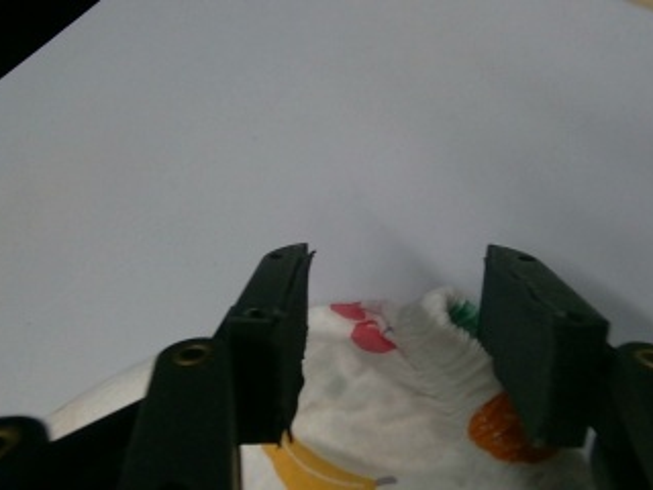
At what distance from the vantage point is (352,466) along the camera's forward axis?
11.2 centimetres

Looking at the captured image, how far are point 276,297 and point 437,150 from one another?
98mm

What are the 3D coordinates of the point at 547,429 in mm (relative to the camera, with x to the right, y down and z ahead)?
(35, 30, 68)

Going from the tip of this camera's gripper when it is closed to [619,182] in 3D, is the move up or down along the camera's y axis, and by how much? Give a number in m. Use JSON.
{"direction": "up", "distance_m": 0.025}

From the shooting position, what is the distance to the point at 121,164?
21.9 cm

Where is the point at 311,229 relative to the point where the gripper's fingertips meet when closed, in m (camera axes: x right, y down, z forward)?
(-0.021, -0.012, 0.047)

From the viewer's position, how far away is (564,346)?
65 millimetres

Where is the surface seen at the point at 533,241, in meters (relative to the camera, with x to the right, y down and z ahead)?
(0.061, -0.001, 0.126)

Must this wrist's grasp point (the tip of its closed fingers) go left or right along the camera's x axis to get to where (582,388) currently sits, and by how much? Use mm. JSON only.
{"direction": "right", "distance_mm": 24}

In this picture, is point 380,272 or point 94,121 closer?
point 380,272

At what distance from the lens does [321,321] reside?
0.133 m

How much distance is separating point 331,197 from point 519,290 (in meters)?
0.094

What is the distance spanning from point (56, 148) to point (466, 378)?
0.796 ft

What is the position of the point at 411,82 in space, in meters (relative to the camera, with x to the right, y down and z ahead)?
(0.033, -0.064, 0.172)

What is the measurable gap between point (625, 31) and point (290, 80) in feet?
0.427

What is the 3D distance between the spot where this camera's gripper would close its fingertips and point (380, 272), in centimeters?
2.9

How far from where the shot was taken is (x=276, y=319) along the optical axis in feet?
0.236

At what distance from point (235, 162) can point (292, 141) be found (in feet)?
0.087

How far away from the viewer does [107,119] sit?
241 millimetres

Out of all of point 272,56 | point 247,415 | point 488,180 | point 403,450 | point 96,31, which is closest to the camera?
point 247,415

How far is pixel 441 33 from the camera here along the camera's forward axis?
178 millimetres

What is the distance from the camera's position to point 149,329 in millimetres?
166

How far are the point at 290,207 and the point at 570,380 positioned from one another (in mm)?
118

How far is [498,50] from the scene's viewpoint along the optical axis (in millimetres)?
163

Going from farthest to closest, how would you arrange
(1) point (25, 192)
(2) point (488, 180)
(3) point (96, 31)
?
(3) point (96, 31), (1) point (25, 192), (2) point (488, 180)

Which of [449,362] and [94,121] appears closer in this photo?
[449,362]

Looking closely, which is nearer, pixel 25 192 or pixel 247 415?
pixel 247 415
